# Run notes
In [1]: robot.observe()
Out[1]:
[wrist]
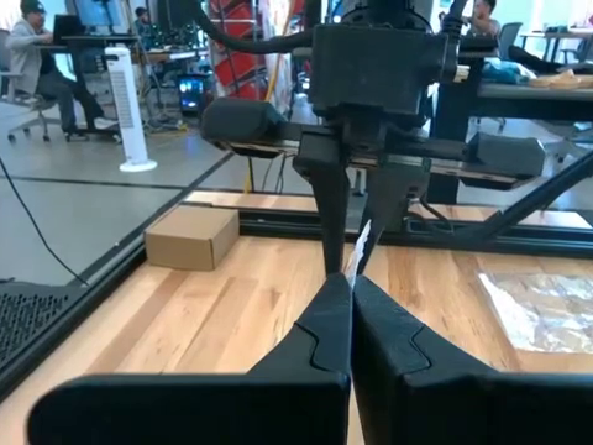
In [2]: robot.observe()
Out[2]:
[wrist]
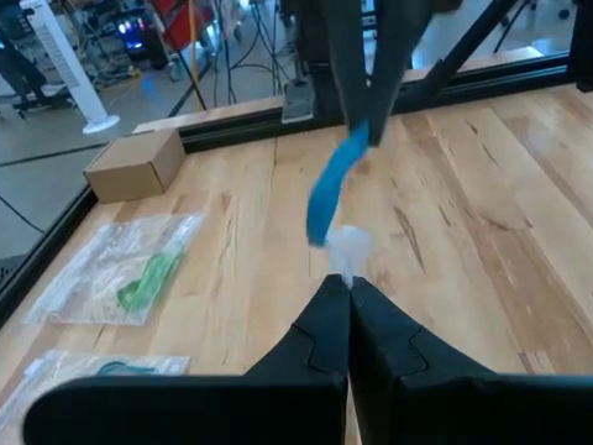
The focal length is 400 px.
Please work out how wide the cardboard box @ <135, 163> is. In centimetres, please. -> about 14.6 cm
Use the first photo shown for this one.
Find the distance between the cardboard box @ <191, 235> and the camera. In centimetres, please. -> about 56.3 cm
